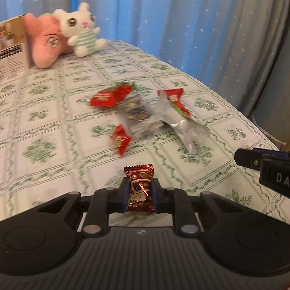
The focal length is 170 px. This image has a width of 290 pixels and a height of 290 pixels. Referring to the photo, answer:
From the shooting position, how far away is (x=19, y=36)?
29.6cm

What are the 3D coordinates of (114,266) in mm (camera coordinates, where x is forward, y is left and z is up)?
(42, 9, -39)

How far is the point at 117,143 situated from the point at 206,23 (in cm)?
87.8

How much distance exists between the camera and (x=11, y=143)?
0.20 m

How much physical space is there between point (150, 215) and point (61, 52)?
1.749 feet

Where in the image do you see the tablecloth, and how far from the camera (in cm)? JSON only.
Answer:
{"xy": [41, 124], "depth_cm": 22.9}

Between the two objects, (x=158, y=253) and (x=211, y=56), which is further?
(x=211, y=56)

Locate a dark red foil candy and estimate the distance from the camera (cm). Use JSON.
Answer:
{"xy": [139, 189], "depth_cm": 14.5}

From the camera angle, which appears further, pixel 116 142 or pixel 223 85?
pixel 223 85

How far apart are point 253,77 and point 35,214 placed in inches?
48.80

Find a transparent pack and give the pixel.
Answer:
(138, 113)

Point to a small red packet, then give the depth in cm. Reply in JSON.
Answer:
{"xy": [120, 139], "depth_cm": 20.1}

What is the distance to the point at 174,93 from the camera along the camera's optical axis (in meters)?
0.27

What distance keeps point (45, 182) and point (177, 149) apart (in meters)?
0.18

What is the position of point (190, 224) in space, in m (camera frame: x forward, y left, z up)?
(0.064, -0.019, -0.034)

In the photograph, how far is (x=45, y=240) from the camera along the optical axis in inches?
1.86

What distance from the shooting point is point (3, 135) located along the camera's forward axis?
204 mm

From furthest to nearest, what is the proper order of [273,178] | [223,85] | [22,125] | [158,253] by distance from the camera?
[223,85], [22,125], [273,178], [158,253]

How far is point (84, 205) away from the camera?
0.09 meters

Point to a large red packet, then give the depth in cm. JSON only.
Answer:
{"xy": [111, 97], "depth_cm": 24.9}

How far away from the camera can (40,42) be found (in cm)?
34.9

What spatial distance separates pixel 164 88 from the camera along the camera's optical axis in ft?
1.11
